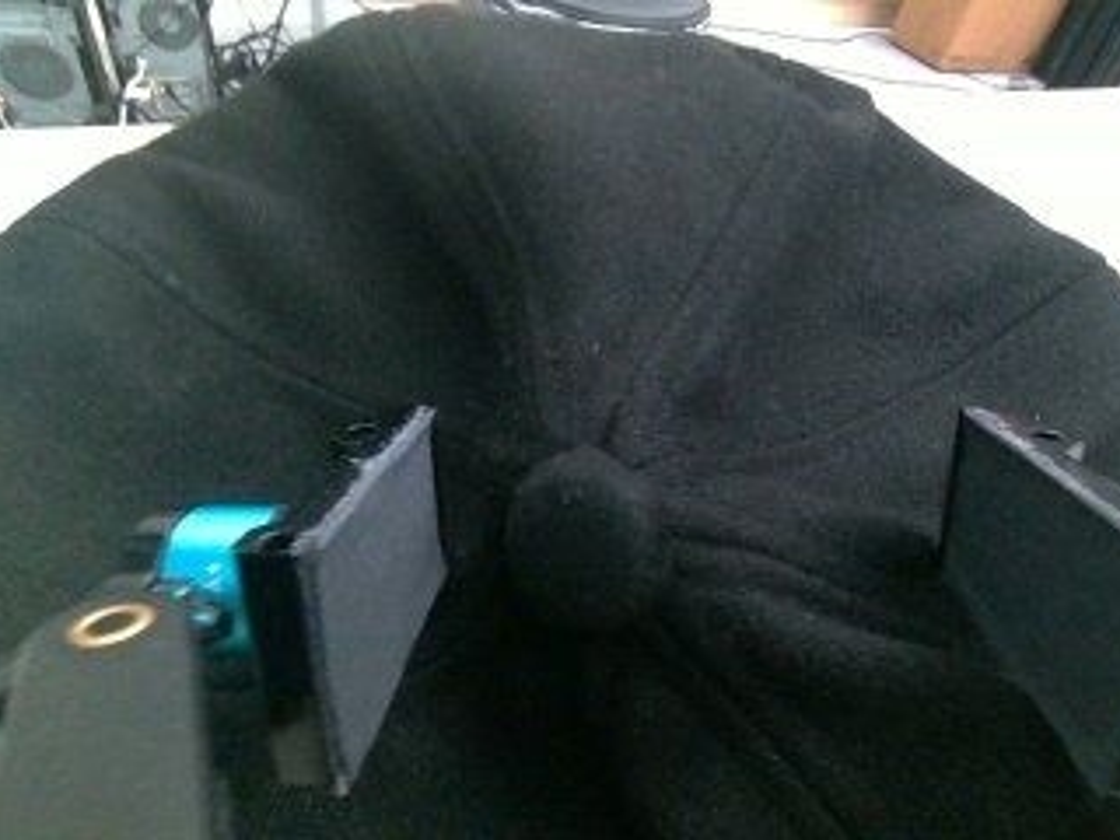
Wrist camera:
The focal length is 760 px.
Edge to edge, the top button spans 1.6 centimeters.
A string stretched from the cap at (614,264) to the top button at (579,530) would measure 4.0 centimeters.
The image puts the cap at a depth of 10.3 centimeters.
From the lens, the top button is about 8.1 centimeters away.
